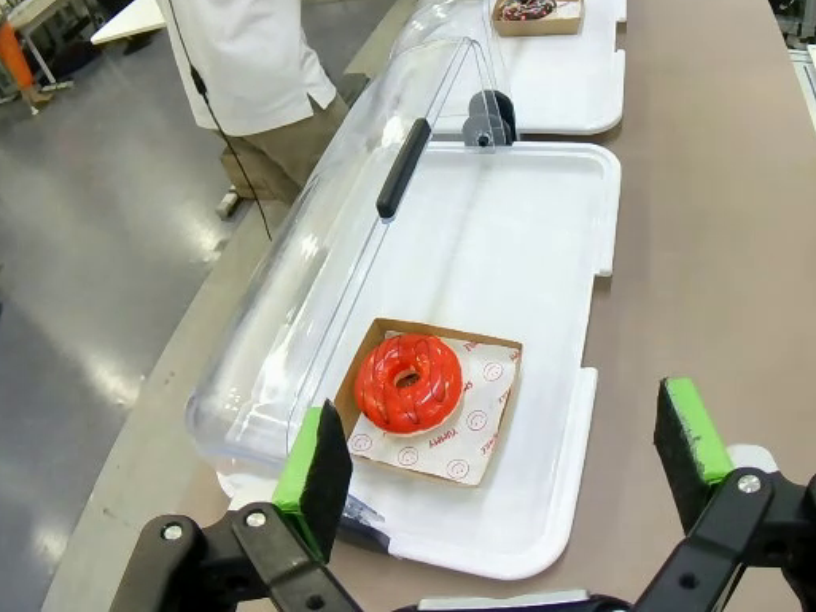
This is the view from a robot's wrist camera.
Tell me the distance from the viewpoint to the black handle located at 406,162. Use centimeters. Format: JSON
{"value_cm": 40.2}

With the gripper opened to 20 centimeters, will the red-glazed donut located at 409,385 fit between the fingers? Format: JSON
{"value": true}

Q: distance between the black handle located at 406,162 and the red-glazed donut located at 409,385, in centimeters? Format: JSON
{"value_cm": 19.0}

